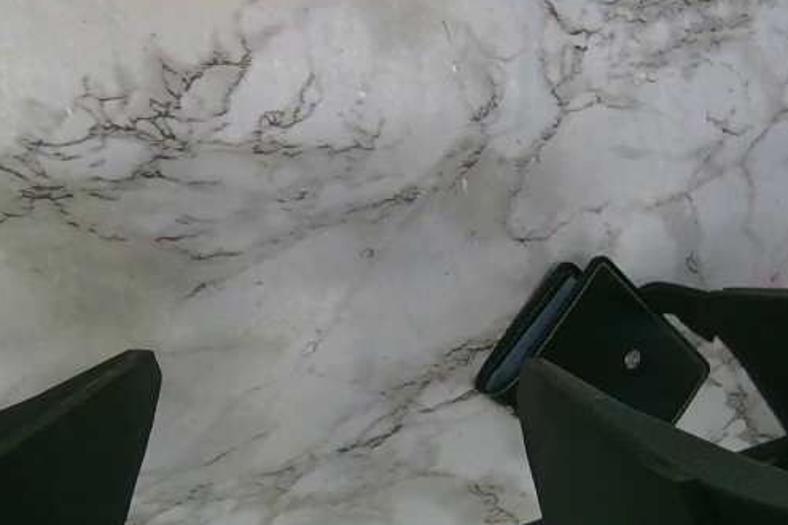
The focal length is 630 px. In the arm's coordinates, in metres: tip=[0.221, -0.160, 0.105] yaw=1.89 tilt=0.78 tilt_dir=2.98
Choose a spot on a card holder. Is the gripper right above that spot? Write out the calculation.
Card holder: at (585, 320)
Where the gripper would land: (239, 301)
Gap right in the picture: about 0.150 m
Gap up in the picture: about -0.019 m
Picture right, in the arm's axes = (cos(yaw), sin(yaw)) = (cos(1.89), sin(1.89)) = (-0.314, 0.949)
Picture up, in the arm's axes = (-sin(yaw), cos(yaw)) = (-0.949, -0.314)
Move = gap right * picture right + gap up * picture up = 0.150 * (-0.314, 0.949) + (-0.019) * (-0.949, -0.314) = (-0.029, 0.148) m
Target = tip + move = (0.221, -0.160) + (-0.029, 0.148) = (0.192, -0.012) m
Distance to move = sqrt((-0.029)^2 + 0.148^2) = 0.151 m
Lined up (within 0.02 m)? 0.151 >= 0.02, so no
